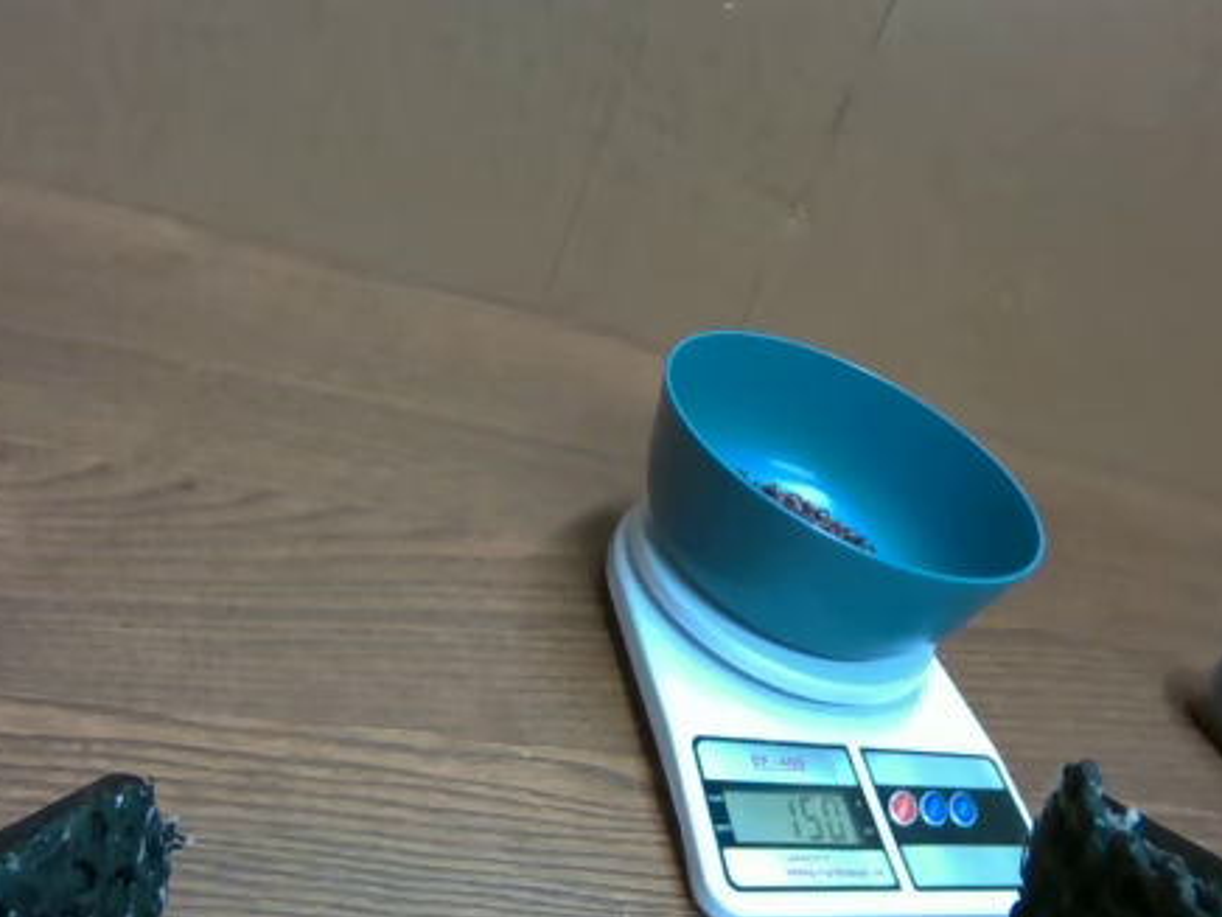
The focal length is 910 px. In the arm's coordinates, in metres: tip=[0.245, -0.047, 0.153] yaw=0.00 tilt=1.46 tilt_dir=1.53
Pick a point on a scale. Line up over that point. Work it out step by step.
Scale: pixel (836, 814)
Going straight down, the gripper lands: below the picture
Gap right in the picture ≈ 0.142 m
Gap up in the picture ≈ 0.150 m
Picture right, in the arm's axes = (cos(yaw), sin(yaw)) = (cos(0.00), sin(0.00)) = (1.000, 0.000)
Picture up, in the arm's axes = (-sin(yaw), cos(yaw)) = (0.000, 1.000)
Move = gap right × picture right + gap up × picture up = 0.142 × (1.000, 0.000) + 0.150 × (0.000, 1.000) = (0.142, 0.150) m
Goal = tip + move = (0.245, -0.047) + (0.142, 0.150) = (0.387, 0.103) m
Distance to move = √(0.142² + 0.150²) = 0.207 m
Already lined up (within 0.02 m)? 0.207 ≥ 0.02, so no
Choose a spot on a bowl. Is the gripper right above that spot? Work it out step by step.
Bowl: pixel (836, 506)
Going straight down, the gripper lands: below the picture
Gap right in the picture ≈ 0.162 m
Gap up in the picture ≈ 0.316 m
Picture right, in the arm's axes = (cos(yaw), sin(yaw)) = (cos(0.00), sin(0.00)) = (1.000, 0.000)
Picture up, in the arm's axes = (-sin(yaw), cos(yaw)) = (0.000, 1.000)
Move = gap right × picture right + gap up × picture up = 0.162 × (1.000, 0.000) + 0.316 × (0.000, 1.000) = (0.162, 0.316) m
Goal = tip + move = (0.245, -0.047) + (0.162, 0.316) = (0.407, 0.269) m
Distance to move = √(0.162² + 0.316²) = 0.355 m
Lined up (within 0.02 m)? 0.355 ≥ 0.02, so no
